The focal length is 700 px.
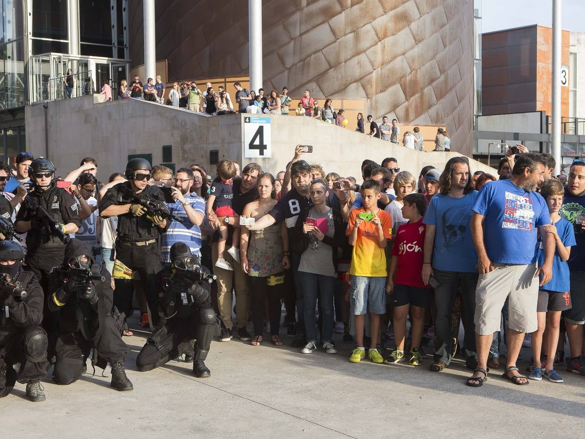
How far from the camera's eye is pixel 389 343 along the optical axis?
7.95 meters

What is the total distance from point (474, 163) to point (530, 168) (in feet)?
67.0

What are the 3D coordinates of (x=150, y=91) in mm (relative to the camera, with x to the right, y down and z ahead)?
(-4550, -4097, 22432)

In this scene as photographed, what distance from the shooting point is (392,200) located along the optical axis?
8.11m

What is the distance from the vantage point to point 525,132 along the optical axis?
4618 centimetres

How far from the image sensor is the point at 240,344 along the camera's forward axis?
7.79m

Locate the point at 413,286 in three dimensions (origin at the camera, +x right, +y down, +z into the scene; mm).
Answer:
(1182, 650, 6888)

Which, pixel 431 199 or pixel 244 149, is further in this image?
pixel 244 149

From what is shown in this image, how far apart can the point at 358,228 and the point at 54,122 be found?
70.4 ft

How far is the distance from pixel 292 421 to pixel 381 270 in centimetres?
231

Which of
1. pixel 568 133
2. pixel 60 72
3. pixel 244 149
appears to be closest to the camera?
pixel 244 149

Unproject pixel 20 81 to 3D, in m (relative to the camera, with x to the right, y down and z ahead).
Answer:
(-11.79, -5.98, 30.23)

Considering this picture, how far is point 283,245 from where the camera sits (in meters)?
7.87

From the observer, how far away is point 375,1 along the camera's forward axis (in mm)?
28822

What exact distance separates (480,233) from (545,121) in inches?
1681

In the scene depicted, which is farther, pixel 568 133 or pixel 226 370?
pixel 568 133

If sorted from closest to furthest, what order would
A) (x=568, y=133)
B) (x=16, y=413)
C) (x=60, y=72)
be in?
1. (x=16, y=413)
2. (x=60, y=72)
3. (x=568, y=133)

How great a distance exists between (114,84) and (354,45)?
35.0 ft

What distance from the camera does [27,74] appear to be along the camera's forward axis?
29.7 metres

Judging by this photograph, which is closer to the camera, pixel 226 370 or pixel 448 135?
pixel 226 370

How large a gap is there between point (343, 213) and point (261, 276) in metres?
1.15

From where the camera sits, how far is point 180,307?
664 cm

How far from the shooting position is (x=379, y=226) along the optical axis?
708cm
